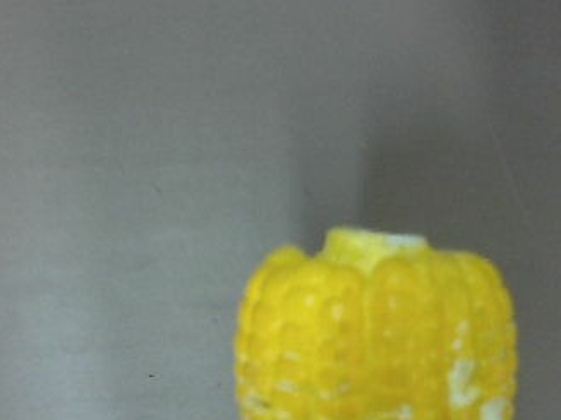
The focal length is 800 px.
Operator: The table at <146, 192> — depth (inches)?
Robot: 10.8 in.
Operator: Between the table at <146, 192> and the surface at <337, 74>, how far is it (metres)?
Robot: 0.076 m.
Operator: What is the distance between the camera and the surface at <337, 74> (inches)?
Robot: 10.5 in.
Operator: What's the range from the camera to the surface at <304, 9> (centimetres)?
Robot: 26.4 cm.
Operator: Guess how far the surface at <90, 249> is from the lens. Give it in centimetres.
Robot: 27.7 cm.
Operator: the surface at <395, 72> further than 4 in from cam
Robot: Yes.
